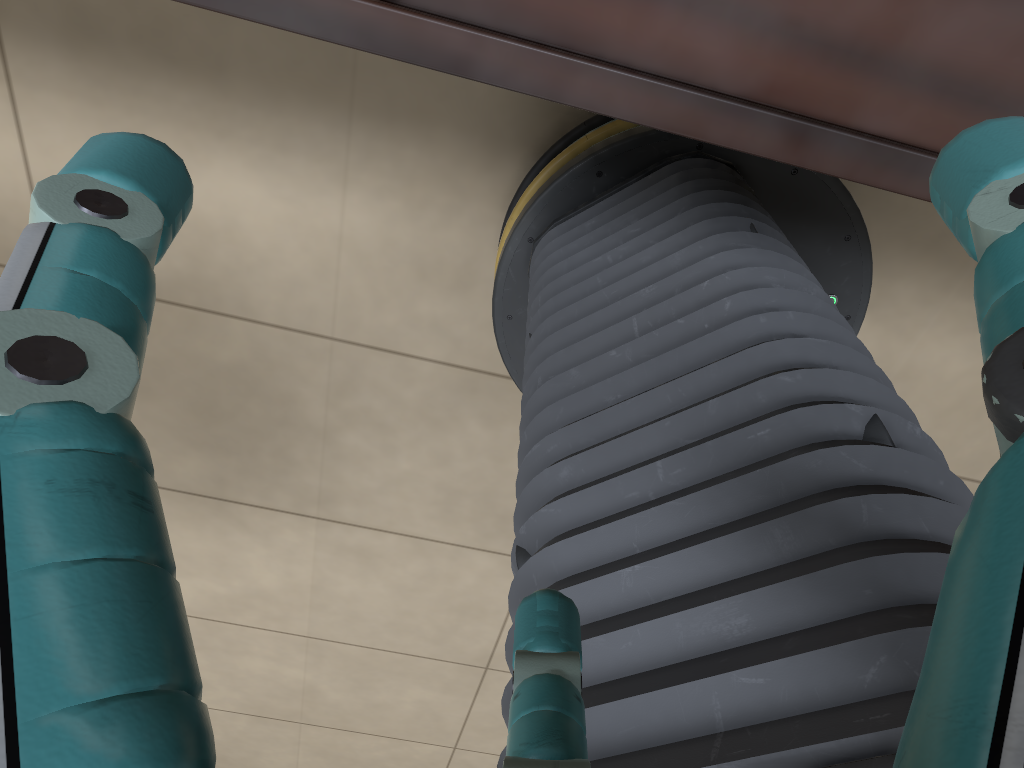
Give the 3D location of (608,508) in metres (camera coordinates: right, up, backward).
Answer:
(0.065, -0.084, -0.436)

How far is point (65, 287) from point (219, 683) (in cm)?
246.5

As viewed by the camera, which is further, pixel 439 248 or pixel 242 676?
pixel 242 676

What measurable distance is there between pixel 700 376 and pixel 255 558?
5.190ft

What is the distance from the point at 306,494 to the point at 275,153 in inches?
32.57

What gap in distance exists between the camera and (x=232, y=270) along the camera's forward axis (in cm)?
122.3

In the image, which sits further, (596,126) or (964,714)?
(596,126)

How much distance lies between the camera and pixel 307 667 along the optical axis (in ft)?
6.721

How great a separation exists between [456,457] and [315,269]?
526mm

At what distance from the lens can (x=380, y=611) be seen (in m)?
1.850

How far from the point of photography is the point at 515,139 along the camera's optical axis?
3.459 ft

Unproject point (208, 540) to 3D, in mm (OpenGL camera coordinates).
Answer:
(-800, -412, -1700)

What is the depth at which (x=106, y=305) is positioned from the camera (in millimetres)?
79

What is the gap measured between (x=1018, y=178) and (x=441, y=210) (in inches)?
43.16

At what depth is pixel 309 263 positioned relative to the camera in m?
1.206

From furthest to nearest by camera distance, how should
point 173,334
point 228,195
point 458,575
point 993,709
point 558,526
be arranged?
point 458,575, point 173,334, point 228,195, point 558,526, point 993,709

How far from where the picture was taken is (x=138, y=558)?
6.0cm

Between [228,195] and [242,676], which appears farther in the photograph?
[242,676]

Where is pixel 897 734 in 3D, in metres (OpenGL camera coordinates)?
(0.149, -0.136, -0.250)

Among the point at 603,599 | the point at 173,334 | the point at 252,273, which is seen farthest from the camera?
the point at 173,334

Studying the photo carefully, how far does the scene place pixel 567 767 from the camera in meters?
0.128

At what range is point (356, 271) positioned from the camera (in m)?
1.211

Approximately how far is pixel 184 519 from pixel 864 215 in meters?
1.670
